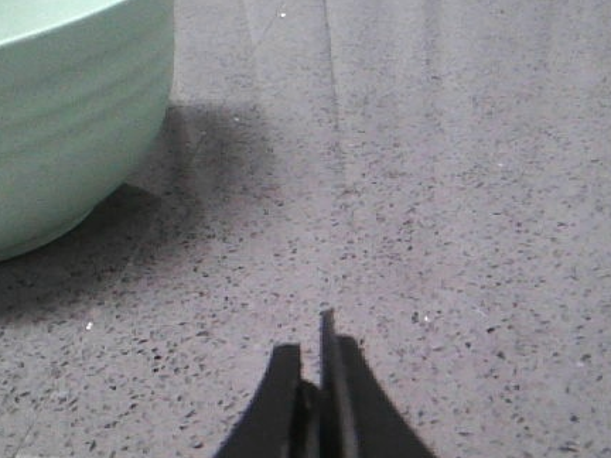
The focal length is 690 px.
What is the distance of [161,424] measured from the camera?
200mm

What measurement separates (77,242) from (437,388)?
0.540ft

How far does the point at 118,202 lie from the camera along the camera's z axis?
31.5cm

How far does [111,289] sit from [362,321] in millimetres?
96

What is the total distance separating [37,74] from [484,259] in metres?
0.160

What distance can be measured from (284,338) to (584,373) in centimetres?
8.9

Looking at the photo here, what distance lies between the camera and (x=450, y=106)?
36.2 centimetres

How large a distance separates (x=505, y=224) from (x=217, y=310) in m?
0.113

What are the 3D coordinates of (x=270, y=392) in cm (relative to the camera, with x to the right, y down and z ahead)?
(-0.5, 2.2, 9.5)

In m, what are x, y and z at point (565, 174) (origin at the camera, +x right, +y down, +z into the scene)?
(0.108, -0.023, 0.290)

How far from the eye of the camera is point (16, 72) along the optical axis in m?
0.205

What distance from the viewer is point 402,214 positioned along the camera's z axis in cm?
27.8

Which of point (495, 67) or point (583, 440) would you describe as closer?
point (583, 440)

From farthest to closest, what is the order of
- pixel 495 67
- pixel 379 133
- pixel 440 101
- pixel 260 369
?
pixel 495 67, pixel 440 101, pixel 379 133, pixel 260 369

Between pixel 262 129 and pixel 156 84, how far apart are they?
107 millimetres

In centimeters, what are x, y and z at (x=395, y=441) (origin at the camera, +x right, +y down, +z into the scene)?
(1.0, 2.5, 8.2)

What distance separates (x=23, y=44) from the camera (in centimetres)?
20.2

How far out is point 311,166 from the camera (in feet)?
1.060

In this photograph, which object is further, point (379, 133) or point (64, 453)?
point (379, 133)

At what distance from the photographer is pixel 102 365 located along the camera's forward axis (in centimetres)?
22.4

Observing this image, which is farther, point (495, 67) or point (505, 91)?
point (495, 67)

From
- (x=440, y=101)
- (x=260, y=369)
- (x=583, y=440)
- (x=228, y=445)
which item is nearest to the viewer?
(x=228, y=445)

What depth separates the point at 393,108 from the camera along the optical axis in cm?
36.9
